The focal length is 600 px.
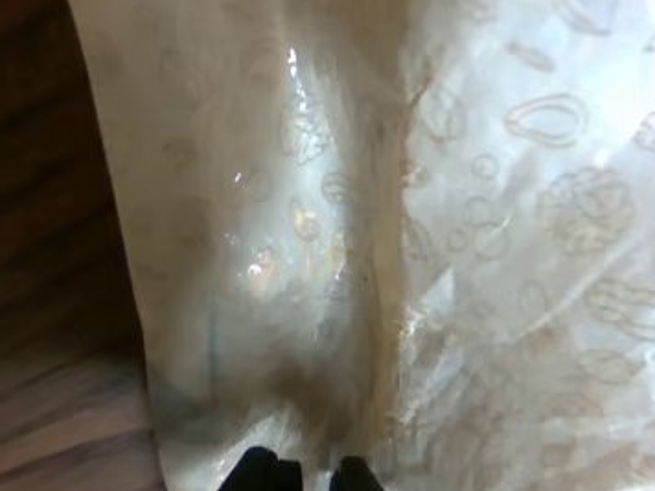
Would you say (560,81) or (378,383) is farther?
(378,383)

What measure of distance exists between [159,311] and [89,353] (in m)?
0.01

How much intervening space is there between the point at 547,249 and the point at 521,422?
35mm

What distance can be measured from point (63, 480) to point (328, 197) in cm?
6.7

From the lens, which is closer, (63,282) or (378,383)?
(63,282)

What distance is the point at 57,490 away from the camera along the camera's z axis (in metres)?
0.10

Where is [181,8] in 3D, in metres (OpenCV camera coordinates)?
(-0.017, -0.027, 0.069)

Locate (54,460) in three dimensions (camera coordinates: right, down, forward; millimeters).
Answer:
(-46, 36, 97)

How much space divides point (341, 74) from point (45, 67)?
1.40 inches

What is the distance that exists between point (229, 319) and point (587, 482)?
0.264 feet

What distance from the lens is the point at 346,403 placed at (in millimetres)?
107

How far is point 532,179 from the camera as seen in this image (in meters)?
0.09

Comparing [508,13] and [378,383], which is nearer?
[508,13]

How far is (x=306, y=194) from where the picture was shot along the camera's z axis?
8.6 cm

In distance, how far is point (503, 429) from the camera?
0.11 m

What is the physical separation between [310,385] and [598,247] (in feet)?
0.17

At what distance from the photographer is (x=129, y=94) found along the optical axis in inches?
2.84

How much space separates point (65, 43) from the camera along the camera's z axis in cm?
6.8

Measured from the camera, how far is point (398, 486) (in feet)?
0.38

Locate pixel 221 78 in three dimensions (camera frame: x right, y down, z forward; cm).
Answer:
(-1.3, -2.1, 7.4)

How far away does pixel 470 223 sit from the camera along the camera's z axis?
0.304ft
